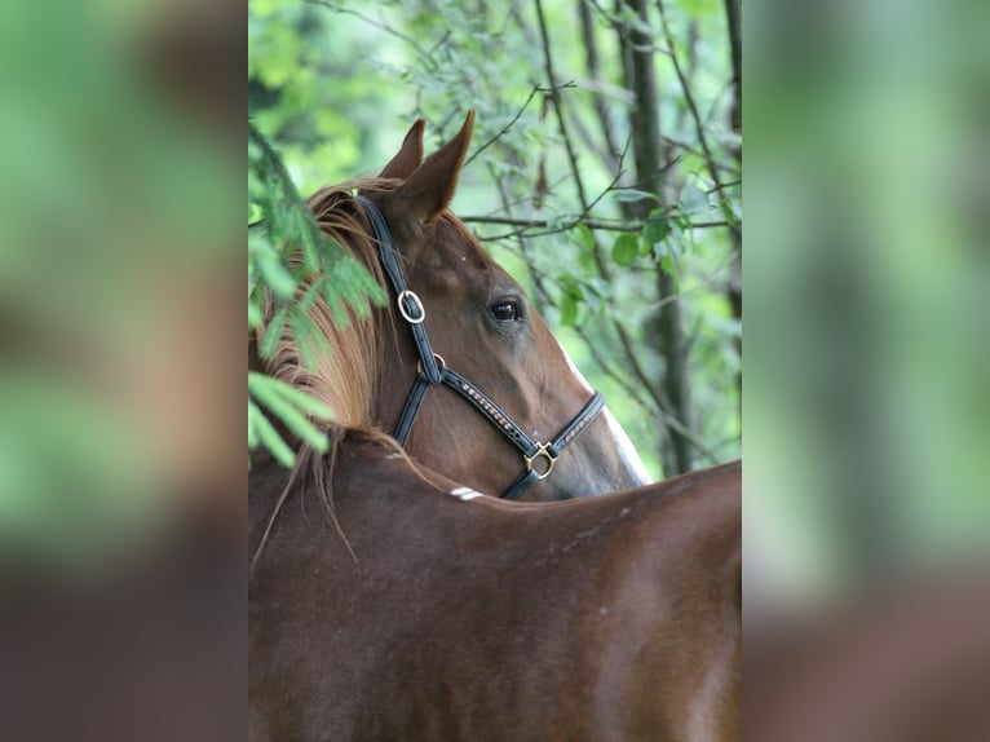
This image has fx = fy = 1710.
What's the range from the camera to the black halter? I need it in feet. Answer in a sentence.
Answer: The camera is separated from the black halter by 7.3 feet.
